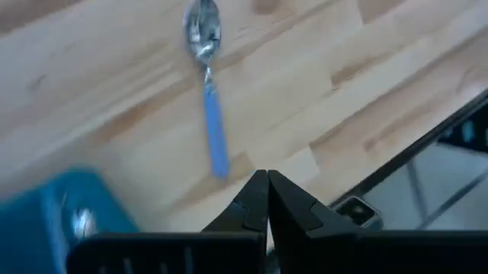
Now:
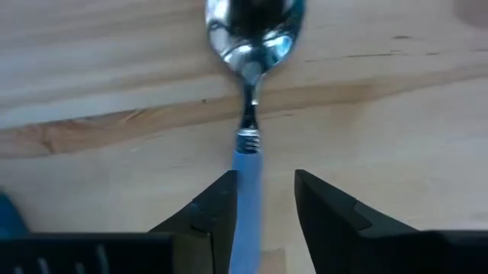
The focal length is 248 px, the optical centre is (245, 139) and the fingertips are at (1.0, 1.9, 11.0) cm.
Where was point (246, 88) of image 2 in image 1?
[204, 66]
